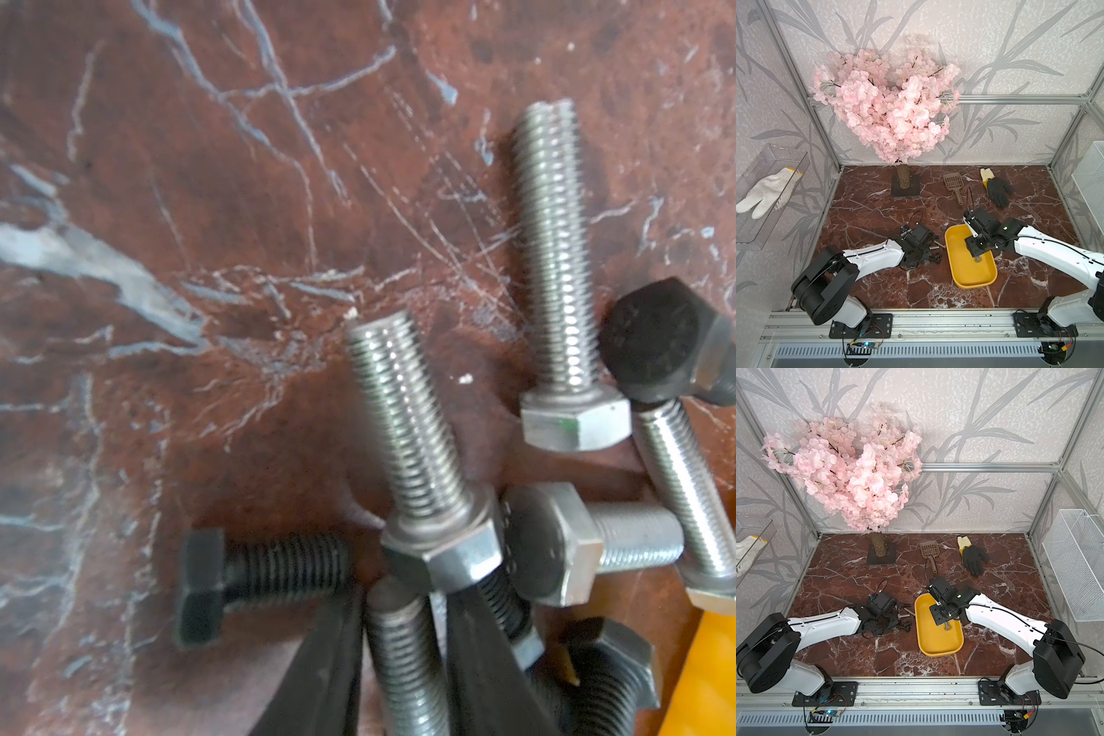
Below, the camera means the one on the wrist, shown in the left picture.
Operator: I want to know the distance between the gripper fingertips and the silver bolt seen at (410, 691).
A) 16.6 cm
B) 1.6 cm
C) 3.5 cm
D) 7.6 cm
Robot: B) 1.6 cm
